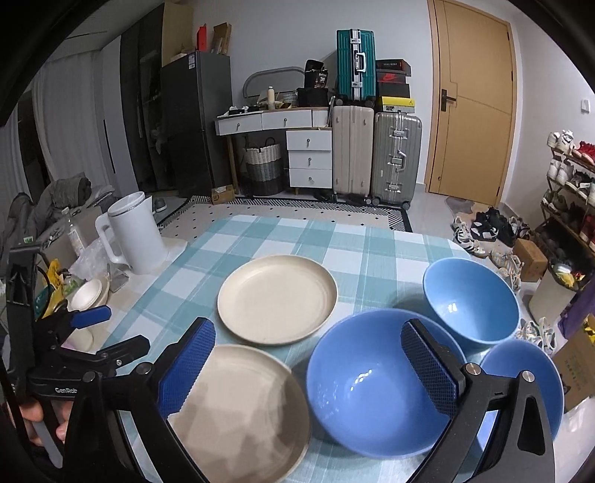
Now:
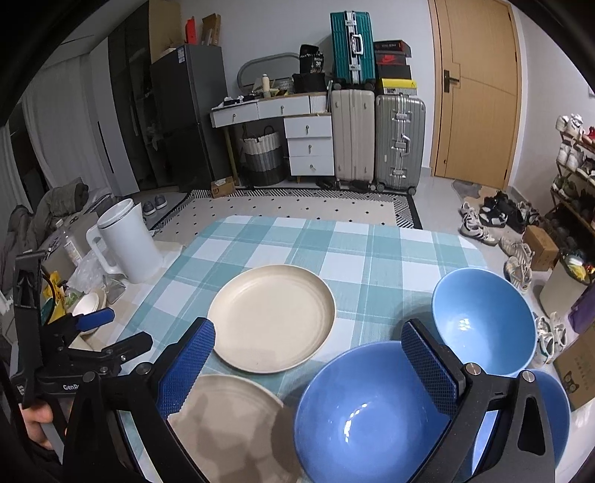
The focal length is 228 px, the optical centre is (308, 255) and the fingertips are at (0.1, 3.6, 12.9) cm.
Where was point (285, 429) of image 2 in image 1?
[293, 390]
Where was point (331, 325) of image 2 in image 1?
[332, 307]
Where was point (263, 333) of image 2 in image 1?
[270, 311]
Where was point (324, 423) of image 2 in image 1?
[329, 385]
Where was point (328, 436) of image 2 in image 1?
[334, 397]
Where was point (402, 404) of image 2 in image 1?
[401, 374]
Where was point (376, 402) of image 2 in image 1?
[377, 372]
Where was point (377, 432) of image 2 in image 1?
[379, 400]
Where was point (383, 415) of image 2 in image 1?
[385, 384]
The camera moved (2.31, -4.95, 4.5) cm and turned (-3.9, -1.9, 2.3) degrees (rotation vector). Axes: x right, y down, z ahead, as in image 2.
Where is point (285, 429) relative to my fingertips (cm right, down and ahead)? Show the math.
Match in image 1: (293, 390)
Lens distortion: too large to triangulate
Depth: about 21.9 cm
Right of the camera: about -2.9 cm
Down from the camera: about 21.5 cm
Offset = (right, down, depth) - fingertips = (-2.9, 21.5, 21.9) - (0.1, 3.6, 12.9) = (-3.0, 17.9, 9.0) cm
If I closed now, would that point be between the fingertips? no
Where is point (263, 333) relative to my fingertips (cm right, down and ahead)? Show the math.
Match in image 1: (270, 311)
Lens distortion: small
With the camera's turn undone = (270, 311) rotated by (3.9, 1.9, -2.3) degrees = (280, 296)
Shift in y = 296 - 333 = -37 px
Pixels from centre = 296 - 255 = 41 px
Depth = (focal length * move down - pixels from centre * move ahead) / shift = (228 * (-4.95) - 41 * 4.5) / (-37) = (-1128.6 - 184.5) / (-37) = -1313.1 / (-37) = 35.5 cm
Right of the camera: about -7.5 cm
Down from the camera: about 12.8 cm
Offset = (right, down, depth) - fingertips = (-7.5, 12.8, 35.5) - (0.1, 3.6, 12.9) = (-7.6, 9.2, 22.6) cm
If I closed now, would that point be between the fingertips? no
